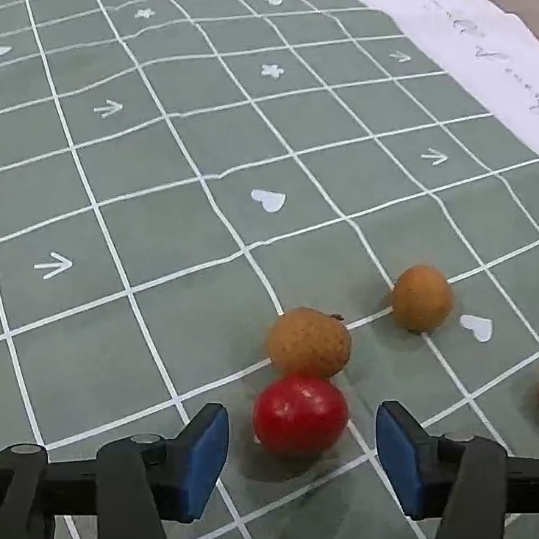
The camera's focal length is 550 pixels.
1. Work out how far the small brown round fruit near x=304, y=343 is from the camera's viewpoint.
175 millimeters
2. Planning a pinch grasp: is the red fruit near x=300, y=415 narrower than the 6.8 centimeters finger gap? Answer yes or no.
yes
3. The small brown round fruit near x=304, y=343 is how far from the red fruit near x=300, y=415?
25 millimeters
